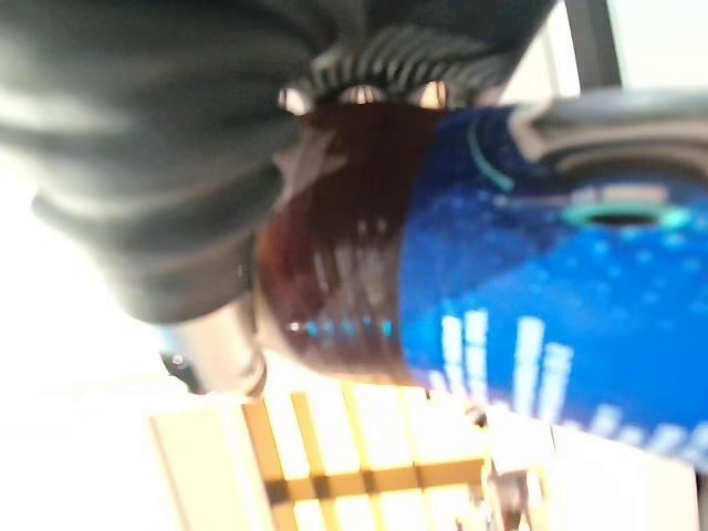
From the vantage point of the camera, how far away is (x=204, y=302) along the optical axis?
0.06 meters

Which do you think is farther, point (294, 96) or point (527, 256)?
point (294, 96)

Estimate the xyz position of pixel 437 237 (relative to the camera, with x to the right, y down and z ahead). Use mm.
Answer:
(18, -8, 61)

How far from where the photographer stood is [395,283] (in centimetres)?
6.4

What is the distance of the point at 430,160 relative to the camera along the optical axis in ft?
0.21

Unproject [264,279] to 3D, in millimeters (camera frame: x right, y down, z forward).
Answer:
(-16, -1, 76)

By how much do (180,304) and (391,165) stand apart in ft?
0.15

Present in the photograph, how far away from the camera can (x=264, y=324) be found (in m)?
0.08

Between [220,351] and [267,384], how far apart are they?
2.6cm

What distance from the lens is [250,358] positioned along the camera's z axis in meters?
0.08

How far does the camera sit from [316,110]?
77mm

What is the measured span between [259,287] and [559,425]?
6.2 cm

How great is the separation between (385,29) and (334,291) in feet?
0.15

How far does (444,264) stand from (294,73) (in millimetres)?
38

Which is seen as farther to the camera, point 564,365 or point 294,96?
point 294,96

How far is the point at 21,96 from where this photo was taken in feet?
0.13

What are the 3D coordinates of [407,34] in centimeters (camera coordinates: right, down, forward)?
(1.3, -4.4, 6.2)

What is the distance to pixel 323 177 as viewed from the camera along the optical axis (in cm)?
7.1

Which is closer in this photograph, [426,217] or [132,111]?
[132,111]

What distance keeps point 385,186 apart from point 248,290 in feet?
0.11

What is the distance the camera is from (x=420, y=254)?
0.06 meters
